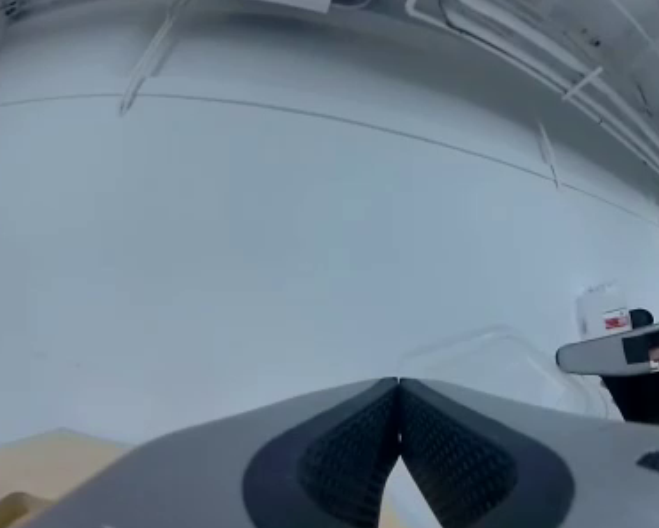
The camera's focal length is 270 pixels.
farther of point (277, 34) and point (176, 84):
Point (277, 34).
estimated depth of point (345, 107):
1.29 m.
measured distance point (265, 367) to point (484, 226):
1.18 m.
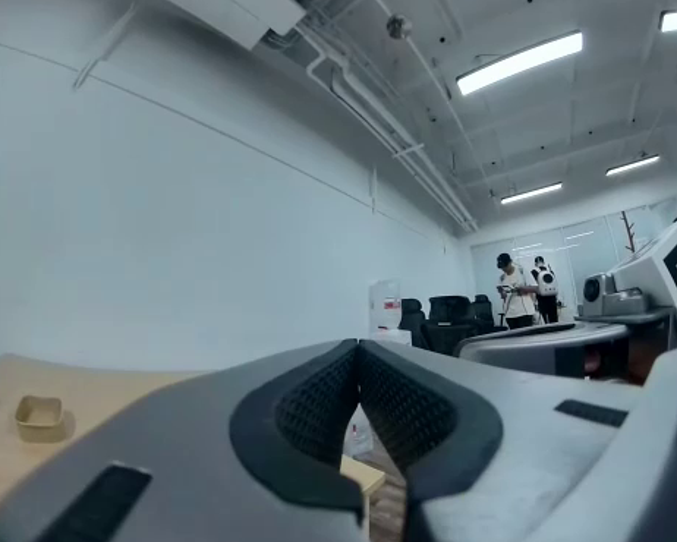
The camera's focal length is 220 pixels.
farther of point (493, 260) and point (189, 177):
Point (493, 260).
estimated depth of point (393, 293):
2.04 m.
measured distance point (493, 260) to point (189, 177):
5.58 m.
